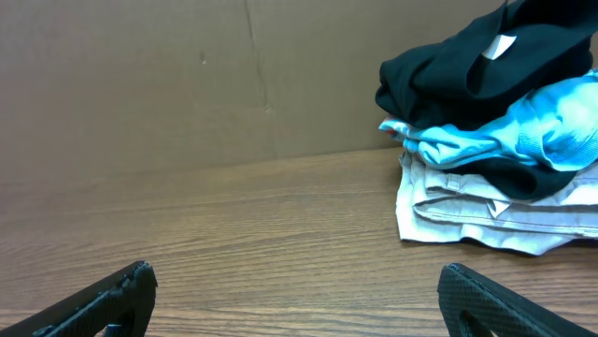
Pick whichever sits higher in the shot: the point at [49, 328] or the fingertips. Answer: the fingertips
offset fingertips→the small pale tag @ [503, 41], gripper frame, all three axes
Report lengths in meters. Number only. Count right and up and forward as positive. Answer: 0.207, 0.061, 0.257
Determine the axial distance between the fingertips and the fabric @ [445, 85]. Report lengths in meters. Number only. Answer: 0.244
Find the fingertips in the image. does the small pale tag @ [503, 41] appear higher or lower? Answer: higher
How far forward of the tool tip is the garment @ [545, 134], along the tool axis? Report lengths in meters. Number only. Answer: 0.200
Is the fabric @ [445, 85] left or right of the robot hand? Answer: right
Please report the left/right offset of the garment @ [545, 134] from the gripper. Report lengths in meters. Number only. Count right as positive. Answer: 0.233
